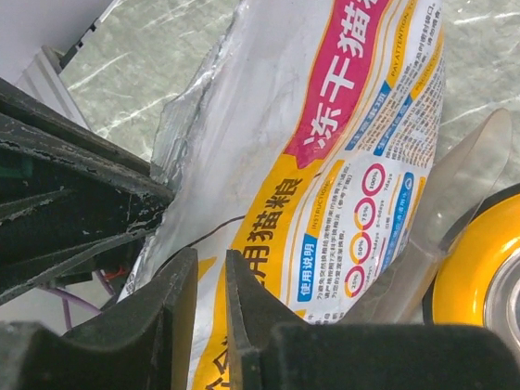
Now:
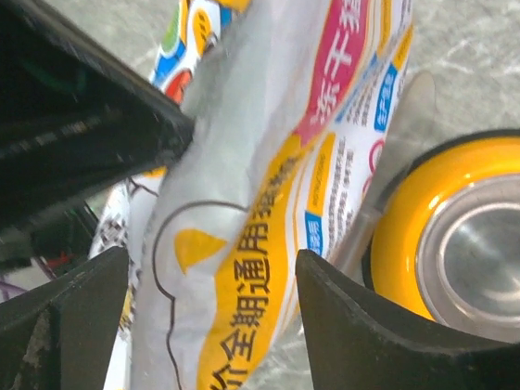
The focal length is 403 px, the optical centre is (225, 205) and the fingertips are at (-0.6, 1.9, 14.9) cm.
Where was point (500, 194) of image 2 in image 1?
out of view
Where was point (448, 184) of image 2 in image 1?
out of view
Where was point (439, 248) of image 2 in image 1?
[511, 295]
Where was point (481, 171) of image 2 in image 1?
out of view
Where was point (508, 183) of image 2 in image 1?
out of view
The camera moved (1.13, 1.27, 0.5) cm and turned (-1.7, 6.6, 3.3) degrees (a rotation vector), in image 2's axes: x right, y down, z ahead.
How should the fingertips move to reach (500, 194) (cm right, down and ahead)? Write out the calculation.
Same point in image 1: out of view, so can't triangulate
Depth by eye ≈ 30.6 cm
Right of the camera ≈ 21.1 cm
Down from the camera ≈ -0.8 cm
Offset = (right, down, depth) − fingertips = (21.1, -0.8, 30.6) − (-0.6, 1.9, 14.9) = (21.7, -2.7, 15.7) cm
If I closed now, would that point be between the fingertips? no
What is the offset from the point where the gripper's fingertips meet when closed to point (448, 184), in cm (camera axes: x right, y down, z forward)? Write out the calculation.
Same point in image 1: out of view, so can't triangulate
Depth by eye ≈ 30.8 cm
Right of the camera ≈ 17.2 cm
Down from the camera ≈ -1.6 cm
Offset = (right, down, depth) − fingertips = (17.2, -1.6, 30.8) − (-0.6, 1.9, 14.9) = (17.8, -3.5, 15.9) cm
If I closed now, would that point be between the fingertips? no
